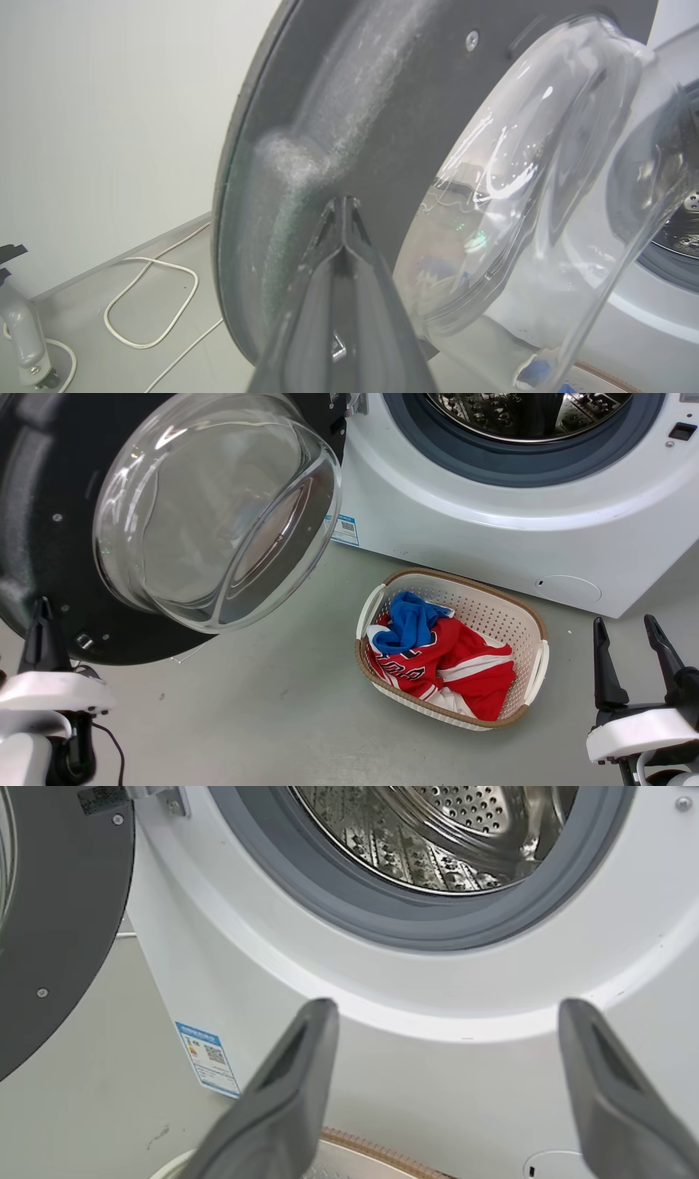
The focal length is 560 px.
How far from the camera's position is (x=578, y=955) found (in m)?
0.39

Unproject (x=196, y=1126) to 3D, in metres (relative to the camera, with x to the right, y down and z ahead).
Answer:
(-0.196, 0.188, 0.764)

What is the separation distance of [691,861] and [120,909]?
1.453ft

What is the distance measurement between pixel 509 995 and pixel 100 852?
1.138 feet

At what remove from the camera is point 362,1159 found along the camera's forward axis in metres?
0.53

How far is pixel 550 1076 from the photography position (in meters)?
0.45

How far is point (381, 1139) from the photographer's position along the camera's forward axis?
63.4 centimetres

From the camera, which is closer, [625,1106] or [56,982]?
[625,1106]

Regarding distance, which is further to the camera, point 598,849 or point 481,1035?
point 481,1035

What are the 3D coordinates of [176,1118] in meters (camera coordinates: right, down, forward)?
(-0.228, 0.182, 0.794)

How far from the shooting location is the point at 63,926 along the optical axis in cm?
48.1

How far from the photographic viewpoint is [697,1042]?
36.0cm

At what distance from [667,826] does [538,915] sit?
0.347 feet

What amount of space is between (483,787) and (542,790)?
8.0 centimetres

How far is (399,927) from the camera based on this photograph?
47.0 centimetres

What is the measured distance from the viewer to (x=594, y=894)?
0.36 metres

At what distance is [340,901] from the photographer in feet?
1.61

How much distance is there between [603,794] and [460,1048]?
242mm

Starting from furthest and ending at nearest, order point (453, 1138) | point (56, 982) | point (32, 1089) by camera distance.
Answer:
1. point (32, 1089)
2. point (453, 1138)
3. point (56, 982)

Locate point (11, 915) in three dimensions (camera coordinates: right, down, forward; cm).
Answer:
(-24.6, -4.9, 45.1)

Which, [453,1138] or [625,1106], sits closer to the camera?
[625,1106]

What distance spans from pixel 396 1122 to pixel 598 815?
38.2 centimetres

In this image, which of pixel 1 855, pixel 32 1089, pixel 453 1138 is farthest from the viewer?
pixel 32 1089
